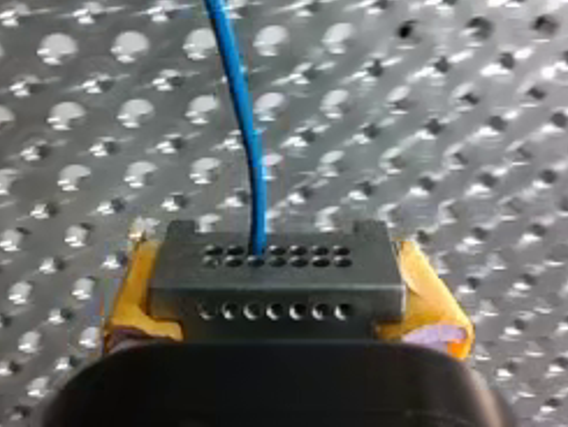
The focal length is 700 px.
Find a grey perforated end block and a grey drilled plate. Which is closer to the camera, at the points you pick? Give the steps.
Grey perforated end block: at (314, 291), depth ≈ 11.0 cm
Grey drilled plate: at (485, 31), depth ≈ 20.2 cm
Depths: 11.0 < 20.2
Closer to the camera: grey perforated end block
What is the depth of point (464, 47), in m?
0.204
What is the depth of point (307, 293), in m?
0.110
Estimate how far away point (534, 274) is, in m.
0.243
